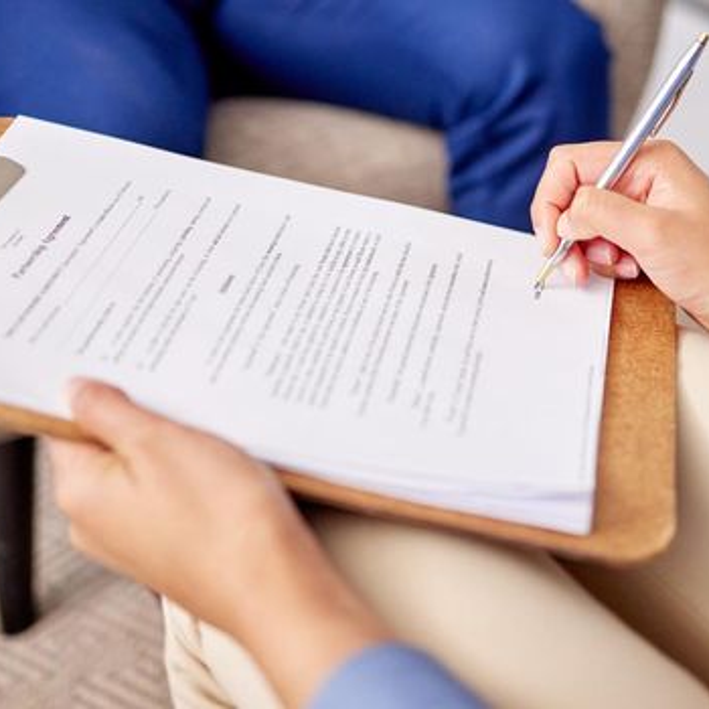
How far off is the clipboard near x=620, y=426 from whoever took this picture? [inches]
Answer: about 23.8 inches
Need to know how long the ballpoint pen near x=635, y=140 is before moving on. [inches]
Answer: about 5.0 inches
